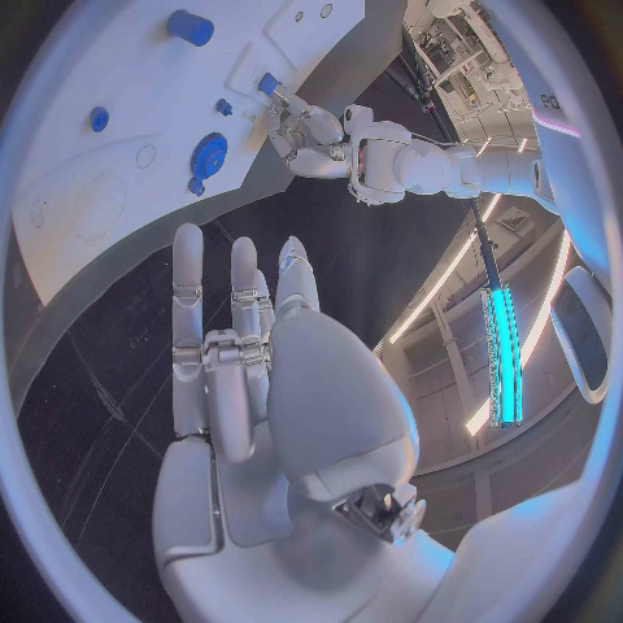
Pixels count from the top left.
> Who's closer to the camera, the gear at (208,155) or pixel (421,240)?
The gear at (208,155)
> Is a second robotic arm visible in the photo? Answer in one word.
Yes
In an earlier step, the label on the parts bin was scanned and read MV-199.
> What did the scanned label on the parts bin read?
The label on the parts bin read MV-199.
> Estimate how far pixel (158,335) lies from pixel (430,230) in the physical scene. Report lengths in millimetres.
1725mm
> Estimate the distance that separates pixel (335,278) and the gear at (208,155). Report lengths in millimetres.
1092mm
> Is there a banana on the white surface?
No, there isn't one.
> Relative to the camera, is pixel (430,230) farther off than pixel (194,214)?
Yep
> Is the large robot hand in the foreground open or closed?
The hand is open, with several of its fingers extended.
